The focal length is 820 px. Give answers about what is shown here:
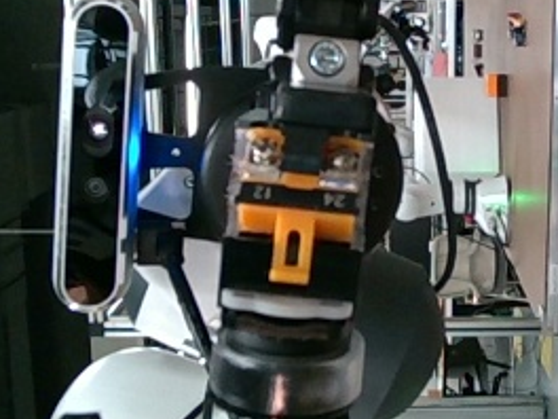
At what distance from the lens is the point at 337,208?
0.121 metres

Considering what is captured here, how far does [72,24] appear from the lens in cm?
20.3

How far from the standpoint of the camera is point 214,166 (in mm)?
213

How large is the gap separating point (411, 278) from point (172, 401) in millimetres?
224

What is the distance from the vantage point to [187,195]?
214 millimetres

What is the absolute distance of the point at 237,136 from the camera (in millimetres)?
122

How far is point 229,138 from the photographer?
0.701 feet

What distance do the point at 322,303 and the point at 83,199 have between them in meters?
0.101

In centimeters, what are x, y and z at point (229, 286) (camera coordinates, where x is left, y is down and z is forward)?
(0.7, 1.1, 12.7)

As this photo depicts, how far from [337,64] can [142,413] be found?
40.9 centimetres

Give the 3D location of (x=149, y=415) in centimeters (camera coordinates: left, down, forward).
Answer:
(7.2, 11.7, 49.9)

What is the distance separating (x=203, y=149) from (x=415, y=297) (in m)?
0.137

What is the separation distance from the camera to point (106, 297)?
21.4 centimetres

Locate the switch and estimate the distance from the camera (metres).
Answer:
(294, 254), 0.125 metres

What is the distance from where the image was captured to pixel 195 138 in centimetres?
21.7
